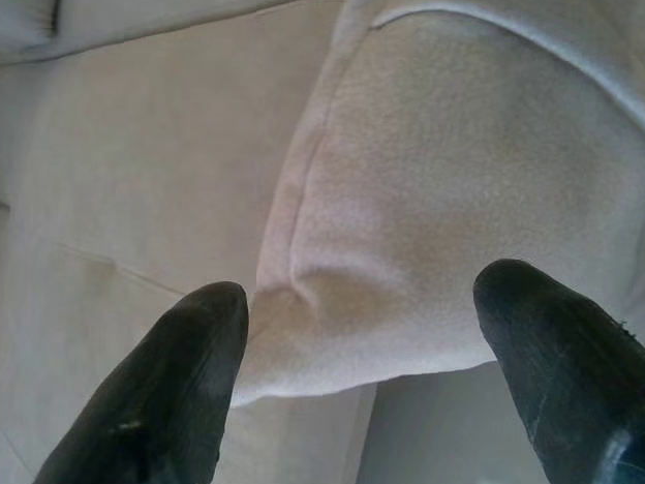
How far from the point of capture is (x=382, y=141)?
116mm

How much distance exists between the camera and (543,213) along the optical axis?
0.121 meters

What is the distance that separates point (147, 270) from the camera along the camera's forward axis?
0.406 metres

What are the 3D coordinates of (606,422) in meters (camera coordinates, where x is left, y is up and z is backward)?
(-0.041, -0.026, -0.059)

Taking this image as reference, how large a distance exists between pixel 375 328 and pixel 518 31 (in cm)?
9.2

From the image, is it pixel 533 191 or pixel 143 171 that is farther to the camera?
pixel 143 171

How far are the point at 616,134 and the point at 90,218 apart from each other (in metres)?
0.512

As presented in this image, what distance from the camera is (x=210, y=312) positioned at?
0.083 metres

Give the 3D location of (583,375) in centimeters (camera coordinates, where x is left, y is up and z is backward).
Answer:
(-4.1, -2.1, -6.4)

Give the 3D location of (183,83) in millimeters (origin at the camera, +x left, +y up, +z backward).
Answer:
(132, 151, -393)

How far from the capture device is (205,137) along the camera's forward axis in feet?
1.193

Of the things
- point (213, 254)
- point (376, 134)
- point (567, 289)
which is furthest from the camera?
point (213, 254)

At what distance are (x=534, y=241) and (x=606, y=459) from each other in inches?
2.87

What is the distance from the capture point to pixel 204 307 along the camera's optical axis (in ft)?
0.276

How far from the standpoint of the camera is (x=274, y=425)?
314mm

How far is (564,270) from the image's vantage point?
0.127m

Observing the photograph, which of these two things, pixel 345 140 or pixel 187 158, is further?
pixel 187 158

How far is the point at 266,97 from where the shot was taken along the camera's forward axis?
1.057ft

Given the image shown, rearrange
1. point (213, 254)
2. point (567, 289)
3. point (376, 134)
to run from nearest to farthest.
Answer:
point (567, 289) < point (376, 134) < point (213, 254)

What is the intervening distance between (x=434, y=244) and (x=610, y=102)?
67mm

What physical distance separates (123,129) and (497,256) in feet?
1.466

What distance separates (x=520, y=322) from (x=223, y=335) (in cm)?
5.9
